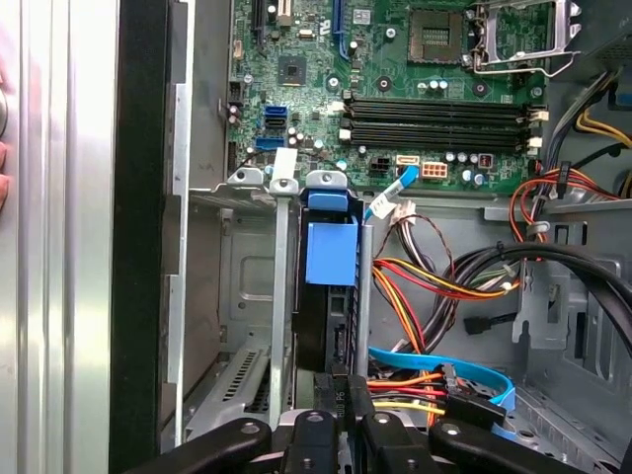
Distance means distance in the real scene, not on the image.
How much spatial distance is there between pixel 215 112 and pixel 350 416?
229 mm

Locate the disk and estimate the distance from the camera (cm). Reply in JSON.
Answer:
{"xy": [327, 296], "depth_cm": 17.1}

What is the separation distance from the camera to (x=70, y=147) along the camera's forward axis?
32.4 centimetres

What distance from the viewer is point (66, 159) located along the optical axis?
1.063ft

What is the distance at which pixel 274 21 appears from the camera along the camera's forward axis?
298mm

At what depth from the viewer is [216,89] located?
0.28 meters

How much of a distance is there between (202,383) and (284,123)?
0.19 m

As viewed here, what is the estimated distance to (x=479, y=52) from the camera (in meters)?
0.30

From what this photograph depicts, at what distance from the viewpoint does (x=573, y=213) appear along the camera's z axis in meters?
0.26

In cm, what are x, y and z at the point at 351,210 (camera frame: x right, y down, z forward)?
(1.5, -1.4, 16.8)

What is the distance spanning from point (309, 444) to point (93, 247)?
0.989 feet

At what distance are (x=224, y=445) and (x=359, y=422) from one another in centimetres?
3.8

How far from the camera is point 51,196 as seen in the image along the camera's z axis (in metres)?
0.33

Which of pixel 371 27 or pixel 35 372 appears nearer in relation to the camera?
pixel 371 27

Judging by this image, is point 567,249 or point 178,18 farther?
point 567,249

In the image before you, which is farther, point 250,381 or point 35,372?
point 35,372

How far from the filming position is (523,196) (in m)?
0.29

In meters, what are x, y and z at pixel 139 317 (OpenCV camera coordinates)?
(-0.069, 0.029, 0.152)
